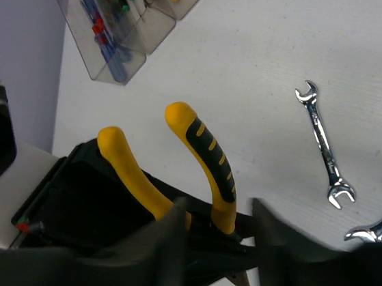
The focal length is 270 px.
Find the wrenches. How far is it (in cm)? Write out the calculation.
Location: (324, 147)
Edge pixels: (304, 94), (340, 194)
Size in the image = √((340 − 304)² + (194 − 94)²) = 106 px
Actual size ≈ 12.1 cm
Depth = focal length × actual size / size in the image = 270 × 12.1 / 106 = 30.8 cm
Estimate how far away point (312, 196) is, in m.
0.317
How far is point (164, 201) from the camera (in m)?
0.145
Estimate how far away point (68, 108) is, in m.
0.575
